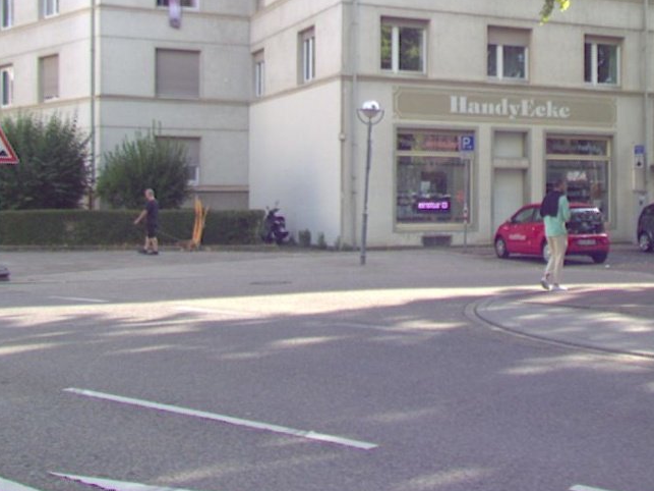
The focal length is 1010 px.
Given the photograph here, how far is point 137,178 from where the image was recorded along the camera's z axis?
96.3 ft

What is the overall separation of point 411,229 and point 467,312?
51.6ft

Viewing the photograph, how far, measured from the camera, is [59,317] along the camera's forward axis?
13729 millimetres

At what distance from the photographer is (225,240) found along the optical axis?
91.8ft

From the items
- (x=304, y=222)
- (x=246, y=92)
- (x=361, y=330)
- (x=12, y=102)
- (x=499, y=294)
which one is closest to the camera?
(x=361, y=330)

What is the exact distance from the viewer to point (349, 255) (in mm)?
28572

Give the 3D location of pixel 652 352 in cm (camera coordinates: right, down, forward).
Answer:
(327, 105, 1001)

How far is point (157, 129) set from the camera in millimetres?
35604

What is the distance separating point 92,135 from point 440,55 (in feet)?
42.1

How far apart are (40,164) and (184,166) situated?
14.1 feet

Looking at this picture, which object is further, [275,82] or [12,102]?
[12,102]

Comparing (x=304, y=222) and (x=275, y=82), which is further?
(x=275, y=82)

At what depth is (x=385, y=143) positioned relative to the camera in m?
28.9

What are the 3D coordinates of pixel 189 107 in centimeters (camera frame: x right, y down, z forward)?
(-476, -472, 3600)

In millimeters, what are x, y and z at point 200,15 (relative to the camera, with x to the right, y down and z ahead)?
(-4398, -7915, 36082)

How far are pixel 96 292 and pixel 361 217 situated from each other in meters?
12.1

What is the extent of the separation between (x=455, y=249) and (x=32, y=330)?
18982mm

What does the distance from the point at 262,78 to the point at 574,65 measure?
35.0ft

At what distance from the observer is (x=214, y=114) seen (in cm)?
3636

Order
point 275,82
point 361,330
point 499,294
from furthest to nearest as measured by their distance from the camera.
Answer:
1. point 275,82
2. point 499,294
3. point 361,330

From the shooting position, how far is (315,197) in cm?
3043

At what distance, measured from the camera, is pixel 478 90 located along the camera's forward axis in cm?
2991

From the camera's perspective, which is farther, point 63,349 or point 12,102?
point 12,102
